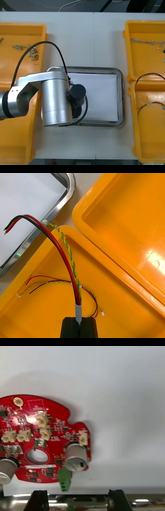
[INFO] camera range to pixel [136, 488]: 13.9 cm
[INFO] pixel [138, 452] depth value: 12.2 cm
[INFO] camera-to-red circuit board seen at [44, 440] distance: 10.2 cm
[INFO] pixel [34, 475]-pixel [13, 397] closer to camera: pixel [13, 397]
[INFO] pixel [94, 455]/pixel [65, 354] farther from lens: pixel [94, 455]
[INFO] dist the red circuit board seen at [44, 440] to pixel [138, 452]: 8.2 cm
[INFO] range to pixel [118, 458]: 12.4 cm
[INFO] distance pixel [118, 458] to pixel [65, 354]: 9.5 cm
